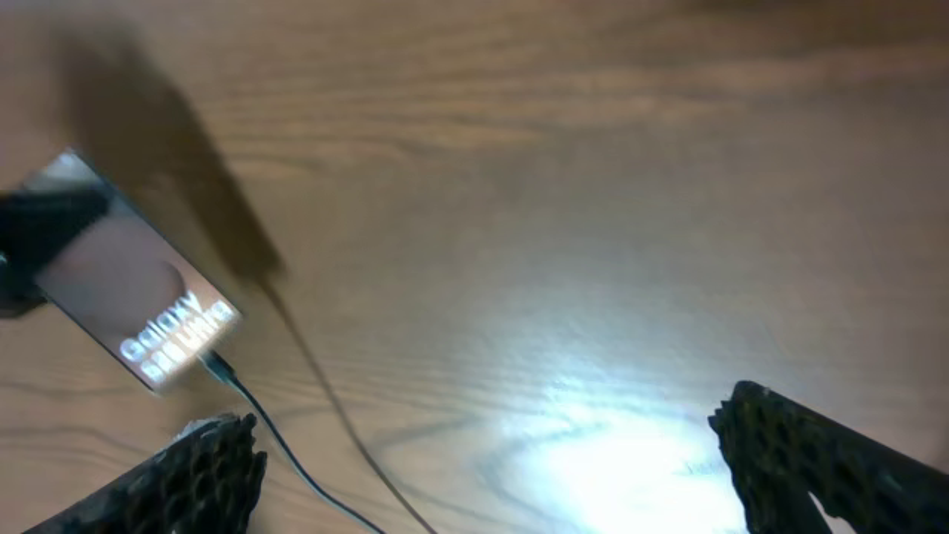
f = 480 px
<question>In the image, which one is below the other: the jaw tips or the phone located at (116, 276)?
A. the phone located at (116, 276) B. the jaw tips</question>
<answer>B</answer>
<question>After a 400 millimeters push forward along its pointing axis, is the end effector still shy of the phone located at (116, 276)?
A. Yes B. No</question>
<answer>B</answer>
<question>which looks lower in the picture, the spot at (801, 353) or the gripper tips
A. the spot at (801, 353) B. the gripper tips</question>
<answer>B</answer>
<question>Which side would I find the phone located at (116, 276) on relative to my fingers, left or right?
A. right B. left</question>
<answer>B</answer>
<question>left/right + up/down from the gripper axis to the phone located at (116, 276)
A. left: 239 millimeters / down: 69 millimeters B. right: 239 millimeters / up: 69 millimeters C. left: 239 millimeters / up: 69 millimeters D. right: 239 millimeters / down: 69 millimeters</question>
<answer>A</answer>
